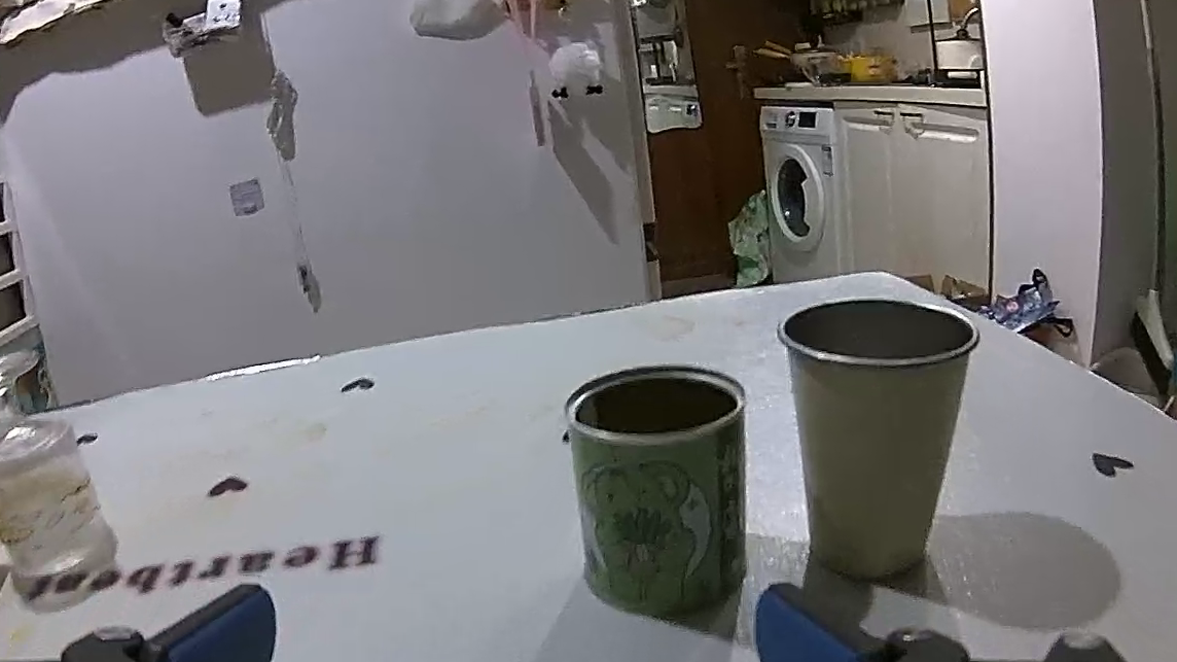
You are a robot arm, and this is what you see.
Along whichever side is longest, how long is the green cup seen at (656, 437), in mm? Answer: ~105 mm
Is the width of the green cup seen at (656, 437) above 100 mm? (Y/N) Answer: N
Camera distance of the grey metal cup seen at (879, 372), in mm? Answer: ~248 mm
Estimate, in the real 3D scene, the distance from the green cup seen at (656, 437) to the grey metal cup seen at (879, 372). (Unit: mm) Answer: ~84 mm
